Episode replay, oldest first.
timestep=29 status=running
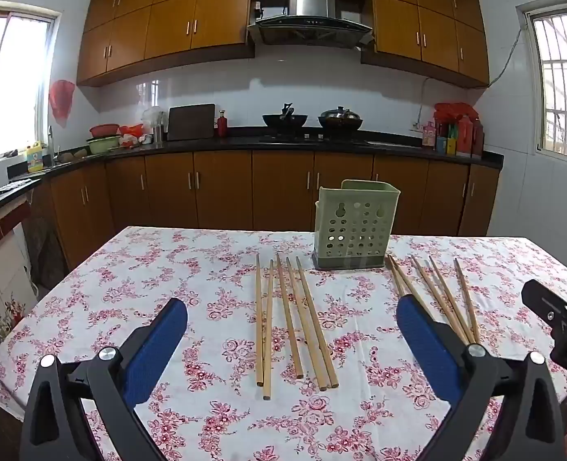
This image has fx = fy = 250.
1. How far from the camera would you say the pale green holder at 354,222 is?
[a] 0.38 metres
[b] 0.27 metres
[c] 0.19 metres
[a] 0.38 metres
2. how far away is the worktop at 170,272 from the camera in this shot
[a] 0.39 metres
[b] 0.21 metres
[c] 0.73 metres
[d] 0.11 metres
[a] 0.39 metres
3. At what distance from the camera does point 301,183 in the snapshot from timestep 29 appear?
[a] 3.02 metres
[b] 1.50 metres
[b] 1.50 metres
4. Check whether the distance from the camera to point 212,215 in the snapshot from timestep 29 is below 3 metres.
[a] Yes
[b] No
[a] Yes
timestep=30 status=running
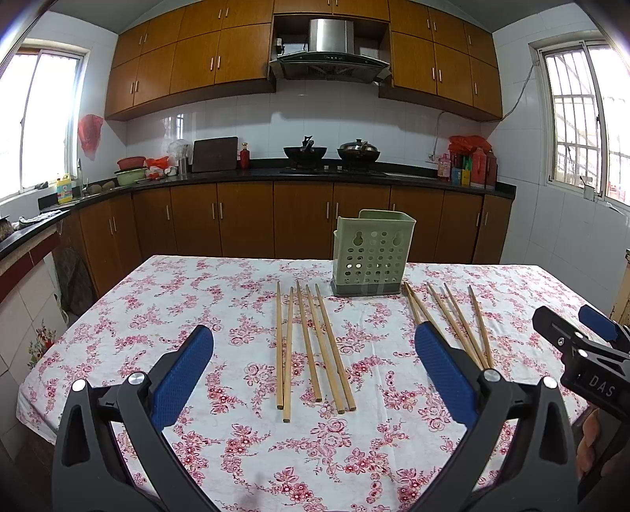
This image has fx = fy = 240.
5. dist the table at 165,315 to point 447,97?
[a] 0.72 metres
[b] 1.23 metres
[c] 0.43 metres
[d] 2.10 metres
[d] 2.10 metres
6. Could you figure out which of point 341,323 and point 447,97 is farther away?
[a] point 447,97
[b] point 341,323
[a] point 447,97
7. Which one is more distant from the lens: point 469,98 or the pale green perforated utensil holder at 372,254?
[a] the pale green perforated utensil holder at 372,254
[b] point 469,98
[b] point 469,98
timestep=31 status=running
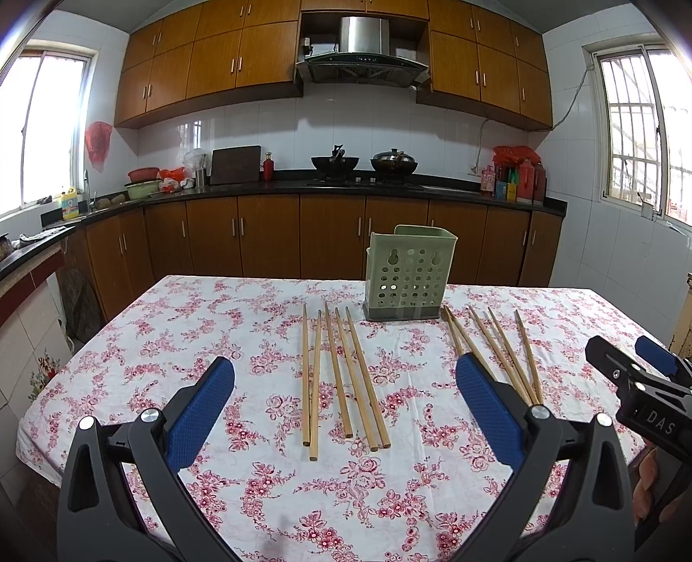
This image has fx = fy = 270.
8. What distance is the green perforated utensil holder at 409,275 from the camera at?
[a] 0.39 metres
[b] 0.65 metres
[a] 0.39 metres
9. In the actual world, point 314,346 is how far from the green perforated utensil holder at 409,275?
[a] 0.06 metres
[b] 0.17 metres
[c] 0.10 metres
[b] 0.17 metres
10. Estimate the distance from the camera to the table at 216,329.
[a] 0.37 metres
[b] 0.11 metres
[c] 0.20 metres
[a] 0.37 metres
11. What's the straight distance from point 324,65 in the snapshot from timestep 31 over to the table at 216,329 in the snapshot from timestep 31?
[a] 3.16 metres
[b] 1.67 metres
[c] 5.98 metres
[b] 1.67 metres
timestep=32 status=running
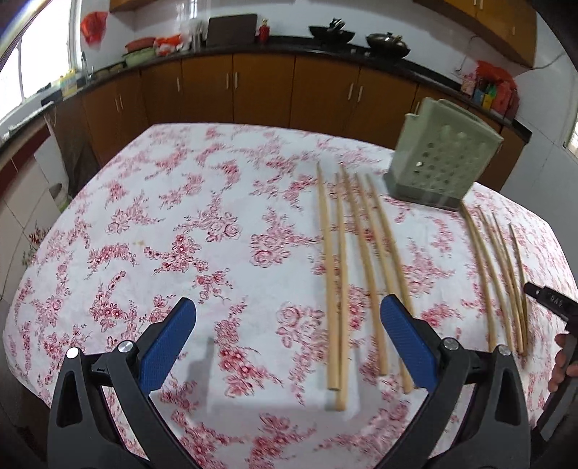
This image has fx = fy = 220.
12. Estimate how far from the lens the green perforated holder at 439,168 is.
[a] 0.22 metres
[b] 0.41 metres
[a] 0.22 metres
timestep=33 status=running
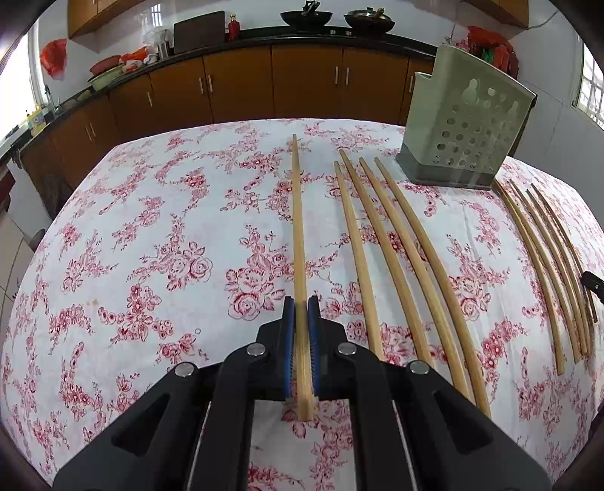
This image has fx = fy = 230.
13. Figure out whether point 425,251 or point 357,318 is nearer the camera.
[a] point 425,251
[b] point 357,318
[b] point 357,318
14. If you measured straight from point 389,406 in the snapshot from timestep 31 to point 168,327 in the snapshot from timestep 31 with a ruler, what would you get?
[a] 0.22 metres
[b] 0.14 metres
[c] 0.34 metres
[c] 0.34 metres
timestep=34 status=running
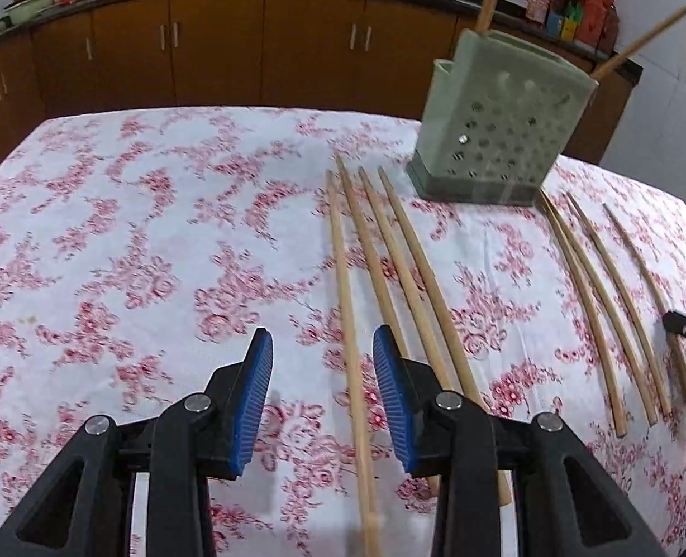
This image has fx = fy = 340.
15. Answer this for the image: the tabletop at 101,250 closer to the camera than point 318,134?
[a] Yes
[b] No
[a] Yes
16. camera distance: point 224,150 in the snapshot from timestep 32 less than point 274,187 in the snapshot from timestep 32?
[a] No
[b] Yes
[a] No
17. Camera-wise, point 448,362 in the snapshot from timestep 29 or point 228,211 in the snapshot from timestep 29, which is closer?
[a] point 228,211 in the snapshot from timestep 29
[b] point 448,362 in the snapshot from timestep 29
[b] point 448,362 in the snapshot from timestep 29
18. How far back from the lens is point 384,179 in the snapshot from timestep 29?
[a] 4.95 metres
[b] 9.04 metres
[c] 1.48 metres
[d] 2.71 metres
[c] 1.48 metres
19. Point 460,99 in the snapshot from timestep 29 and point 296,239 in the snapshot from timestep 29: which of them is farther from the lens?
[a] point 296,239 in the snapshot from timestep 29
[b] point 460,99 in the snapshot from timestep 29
[b] point 460,99 in the snapshot from timestep 29
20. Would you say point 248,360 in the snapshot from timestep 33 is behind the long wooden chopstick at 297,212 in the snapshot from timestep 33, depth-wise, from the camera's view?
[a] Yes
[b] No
[b] No
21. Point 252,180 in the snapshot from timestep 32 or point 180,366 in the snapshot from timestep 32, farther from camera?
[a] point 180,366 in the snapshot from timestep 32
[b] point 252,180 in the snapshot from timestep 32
[b] point 252,180 in the snapshot from timestep 32
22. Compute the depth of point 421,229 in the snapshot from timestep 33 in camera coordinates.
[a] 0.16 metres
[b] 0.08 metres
[a] 0.16 metres
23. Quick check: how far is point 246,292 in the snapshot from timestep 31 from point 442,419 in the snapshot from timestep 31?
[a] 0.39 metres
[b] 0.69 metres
[a] 0.39 metres
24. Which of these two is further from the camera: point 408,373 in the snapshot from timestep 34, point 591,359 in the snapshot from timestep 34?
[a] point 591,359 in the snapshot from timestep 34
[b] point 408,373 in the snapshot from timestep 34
[a] point 591,359 in the snapshot from timestep 34
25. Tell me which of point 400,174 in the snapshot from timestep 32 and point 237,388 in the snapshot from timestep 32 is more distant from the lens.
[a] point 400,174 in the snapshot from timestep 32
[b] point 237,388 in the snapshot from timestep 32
[a] point 400,174 in the snapshot from timestep 32
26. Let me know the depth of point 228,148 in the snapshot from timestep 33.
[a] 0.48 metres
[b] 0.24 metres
[b] 0.24 metres
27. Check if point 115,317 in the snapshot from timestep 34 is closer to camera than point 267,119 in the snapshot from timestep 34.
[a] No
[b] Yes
[b] Yes
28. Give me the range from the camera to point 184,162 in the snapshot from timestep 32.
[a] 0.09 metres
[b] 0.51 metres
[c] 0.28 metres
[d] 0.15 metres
[c] 0.28 metres
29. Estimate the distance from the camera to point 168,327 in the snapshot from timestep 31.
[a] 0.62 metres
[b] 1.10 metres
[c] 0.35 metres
[c] 0.35 metres
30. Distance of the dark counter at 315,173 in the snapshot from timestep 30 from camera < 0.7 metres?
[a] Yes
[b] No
[b] No
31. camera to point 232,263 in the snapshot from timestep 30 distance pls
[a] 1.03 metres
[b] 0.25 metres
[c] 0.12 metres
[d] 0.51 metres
[d] 0.51 metres
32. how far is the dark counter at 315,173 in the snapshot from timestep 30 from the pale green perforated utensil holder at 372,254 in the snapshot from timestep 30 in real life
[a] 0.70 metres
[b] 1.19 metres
[b] 1.19 metres
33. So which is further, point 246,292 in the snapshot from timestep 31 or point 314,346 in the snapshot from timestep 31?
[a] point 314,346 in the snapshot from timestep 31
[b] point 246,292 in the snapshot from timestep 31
[b] point 246,292 in the snapshot from timestep 31
